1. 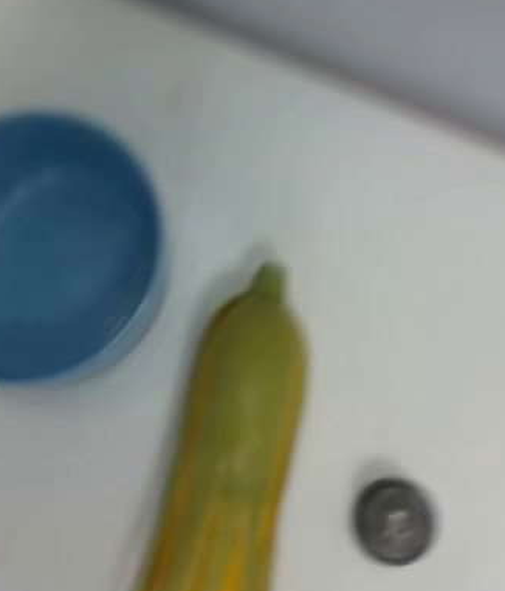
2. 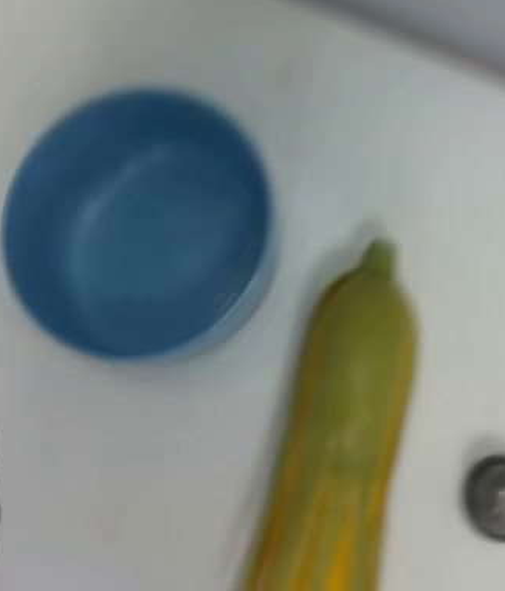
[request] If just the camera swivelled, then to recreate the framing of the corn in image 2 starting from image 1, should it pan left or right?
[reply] left
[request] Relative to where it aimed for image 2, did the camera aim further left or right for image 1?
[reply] right
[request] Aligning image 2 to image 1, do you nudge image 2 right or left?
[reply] left
